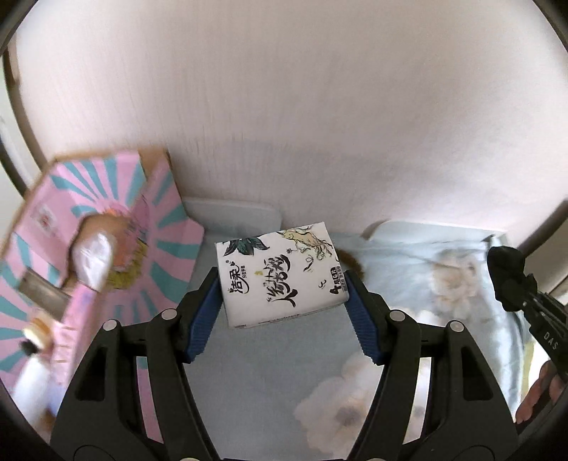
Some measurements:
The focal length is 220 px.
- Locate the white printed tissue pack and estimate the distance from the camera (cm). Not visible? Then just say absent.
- x=280, y=273, 10.5 centimetres
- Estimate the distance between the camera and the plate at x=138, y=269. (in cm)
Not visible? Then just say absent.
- absent
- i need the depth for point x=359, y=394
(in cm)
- 20.3 centimetres
